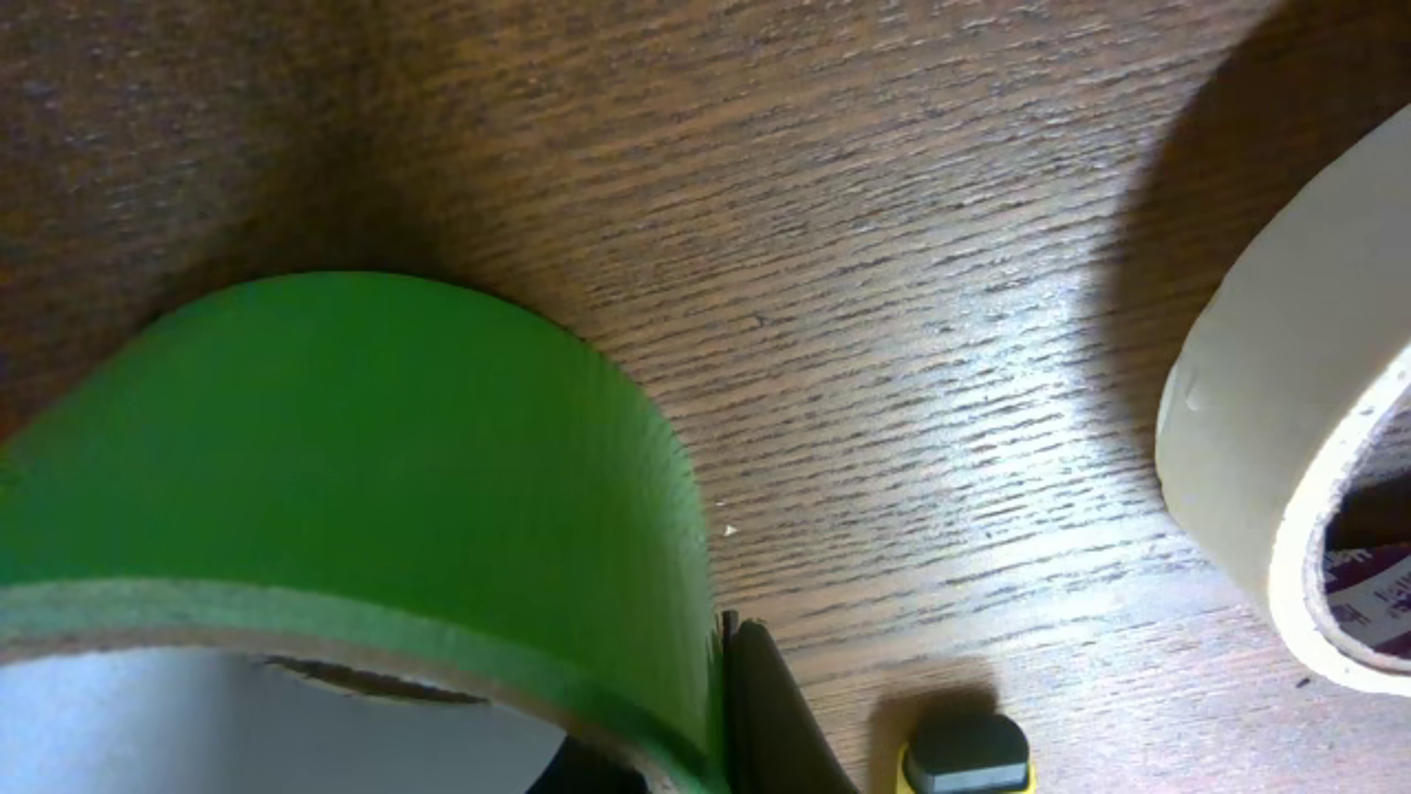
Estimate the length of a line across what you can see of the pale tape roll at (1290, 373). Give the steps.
Real size ~ 2.8 cm
Edge pixels: (1162, 402), (1396, 402)
Size in the image = 1396 - 1162 = 234 px
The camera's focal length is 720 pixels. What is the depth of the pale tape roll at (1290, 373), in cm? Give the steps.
Distance = focal length * real size / size in the image = 720 * 2.8 / 234 = 8.6 cm
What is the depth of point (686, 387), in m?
0.099
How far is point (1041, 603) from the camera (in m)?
0.128
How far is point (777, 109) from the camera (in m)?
0.080
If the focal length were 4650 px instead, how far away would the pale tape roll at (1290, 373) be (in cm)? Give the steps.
Distance = focal length * real size / size in the image = 4650 * 2.8 / 234 = 55.6 cm
